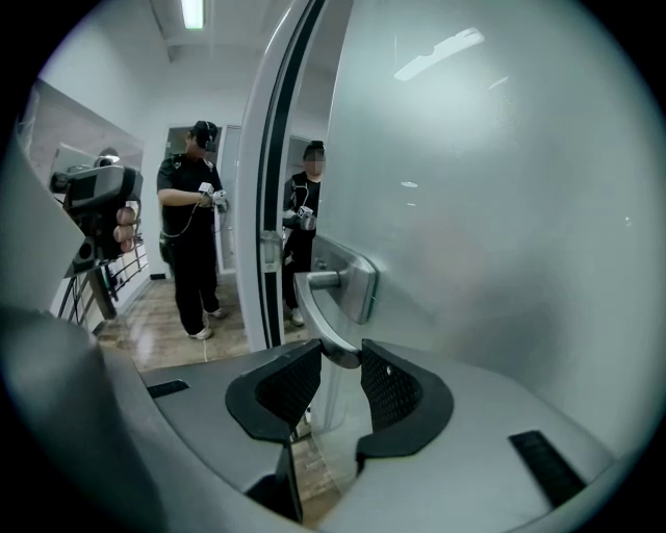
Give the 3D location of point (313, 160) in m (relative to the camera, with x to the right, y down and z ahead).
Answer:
(-0.168, -0.792, 1.068)

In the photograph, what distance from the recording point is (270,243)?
257 millimetres

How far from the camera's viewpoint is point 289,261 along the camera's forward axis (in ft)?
3.936

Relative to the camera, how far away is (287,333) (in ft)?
4.170

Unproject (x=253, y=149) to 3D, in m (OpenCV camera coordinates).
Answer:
(-0.128, -0.178, 0.195)

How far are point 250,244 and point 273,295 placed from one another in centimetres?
11.0

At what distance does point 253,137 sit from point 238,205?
11.1 centimetres

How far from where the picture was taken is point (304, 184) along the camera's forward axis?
1.126 meters

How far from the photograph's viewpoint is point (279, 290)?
299 millimetres

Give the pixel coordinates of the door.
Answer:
(500,209)

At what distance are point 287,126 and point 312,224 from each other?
86.3 cm

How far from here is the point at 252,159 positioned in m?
0.200

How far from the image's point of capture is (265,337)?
304 millimetres

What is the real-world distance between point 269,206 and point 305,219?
84.7 cm

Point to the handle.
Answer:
(316, 320)

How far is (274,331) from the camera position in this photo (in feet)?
1.042
